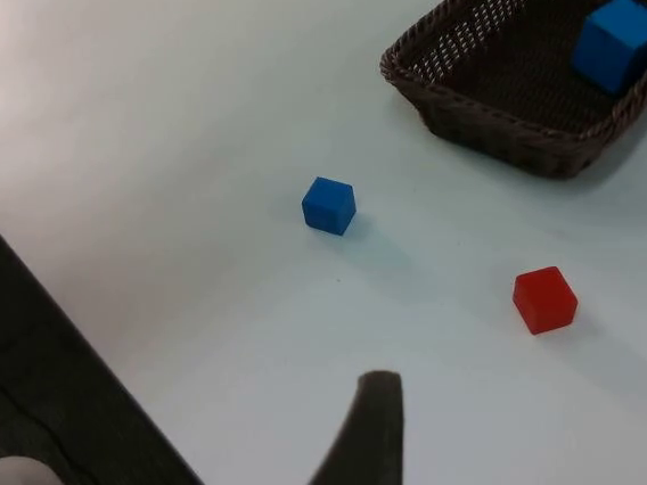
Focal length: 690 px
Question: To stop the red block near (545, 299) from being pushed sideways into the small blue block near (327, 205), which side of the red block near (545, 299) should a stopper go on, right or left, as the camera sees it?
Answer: Left.

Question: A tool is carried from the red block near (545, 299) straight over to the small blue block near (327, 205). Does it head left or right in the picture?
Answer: Left.

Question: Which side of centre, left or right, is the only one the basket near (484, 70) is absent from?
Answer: Left.

